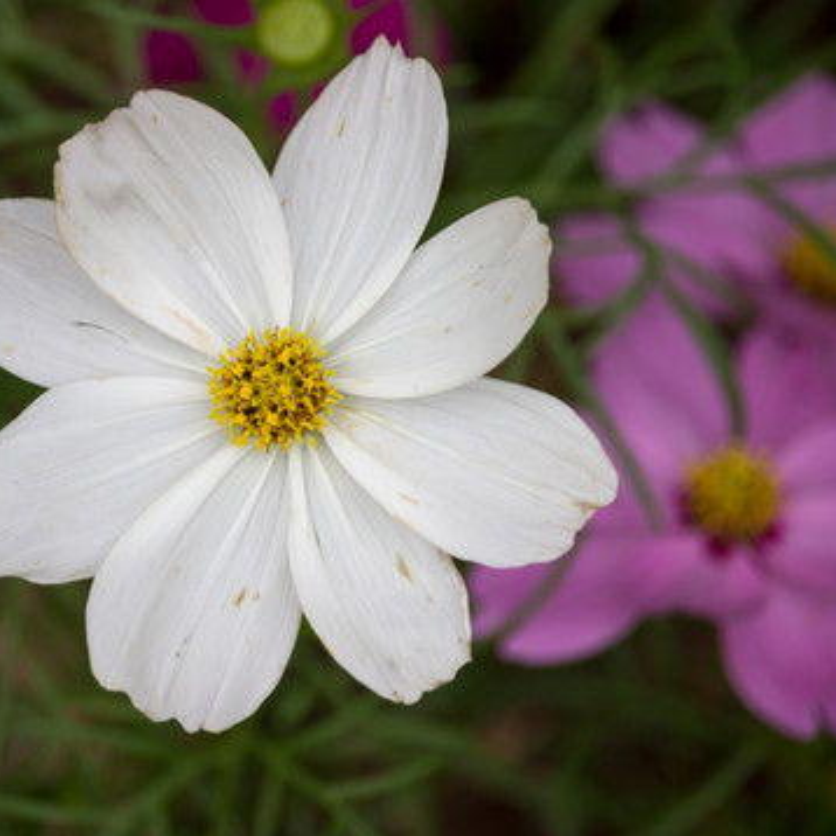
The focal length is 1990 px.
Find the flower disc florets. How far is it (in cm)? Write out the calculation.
Pixel: (272, 388)
Opposite edges: (216, 419), (323, 356)
Size in pixels = √((323 − 216)² + (419 − 356)²) = 124 px
True size ≈ 1.3 cm
Depth = focal length × true size / size in pixels = 1990 × 1.3 / 124 = 20.9 cm
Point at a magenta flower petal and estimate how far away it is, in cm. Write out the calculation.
Pixel: (662, 393)
Opposite edges: (638, 309), (678, 479)
Size in pixels = √((678 − 638)² + (479 − 309)²) = 175 px
True size ≈ 2.4 cm
Depth = focal length × true size / size in pixels = 1990 × 2.4 / 175 = 27.3 cm
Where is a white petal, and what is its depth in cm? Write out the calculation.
Pixel: (360, 185)
Opposite edges: (318, 339), (398, 47)
Size in pixels = √((398 − 318)² + (339 − 47)²) = 303 px
True size ≈ 3.1 cm
Depth = focal length × true size / size in pixels = 1990 × 3.1 / 303 = 20.4 cm
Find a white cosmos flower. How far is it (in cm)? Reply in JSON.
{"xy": [262, 395], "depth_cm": 21.1}
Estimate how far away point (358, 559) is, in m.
0.207
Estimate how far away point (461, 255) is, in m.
0.202
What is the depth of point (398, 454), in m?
0.208
